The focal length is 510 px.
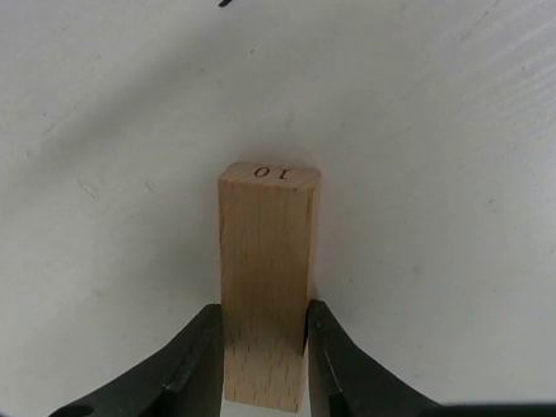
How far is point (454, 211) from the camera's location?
128 mm

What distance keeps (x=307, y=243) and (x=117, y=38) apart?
0.07 meters

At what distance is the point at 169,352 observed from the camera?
0.10 m

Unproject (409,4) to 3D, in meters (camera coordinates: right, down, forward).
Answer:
(0.029, -0.044, 0.112)

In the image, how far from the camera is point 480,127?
11.9 cm

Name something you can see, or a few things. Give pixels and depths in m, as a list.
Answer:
- wood block (267,276): 0.131 m

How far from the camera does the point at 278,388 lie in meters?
0.14

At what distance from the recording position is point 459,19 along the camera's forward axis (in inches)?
4.37

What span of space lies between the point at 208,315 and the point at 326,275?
0.123ft

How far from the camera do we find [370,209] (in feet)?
0.44

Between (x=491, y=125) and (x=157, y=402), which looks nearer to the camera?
(x=157, y=402)

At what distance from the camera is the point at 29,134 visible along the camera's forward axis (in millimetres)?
148

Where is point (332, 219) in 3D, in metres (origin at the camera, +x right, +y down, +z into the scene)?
(0.015, 0.003, 0.137)

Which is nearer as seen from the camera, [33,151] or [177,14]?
[177,14]

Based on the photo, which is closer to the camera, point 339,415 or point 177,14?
point 339,415

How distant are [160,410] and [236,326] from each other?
0.224 feet

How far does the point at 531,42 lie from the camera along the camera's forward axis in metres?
0.11

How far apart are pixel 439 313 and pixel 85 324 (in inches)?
4.69
